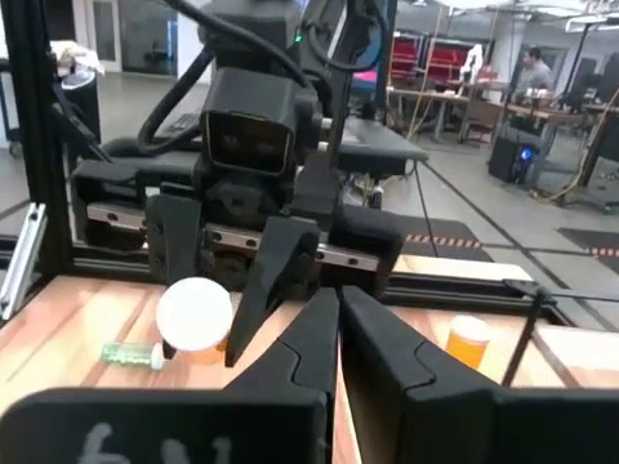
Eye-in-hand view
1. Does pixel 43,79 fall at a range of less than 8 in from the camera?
No
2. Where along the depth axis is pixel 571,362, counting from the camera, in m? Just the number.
0.30
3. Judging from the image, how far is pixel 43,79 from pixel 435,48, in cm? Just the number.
438
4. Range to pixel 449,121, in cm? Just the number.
465
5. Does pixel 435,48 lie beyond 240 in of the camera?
No
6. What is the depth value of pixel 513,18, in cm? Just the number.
419
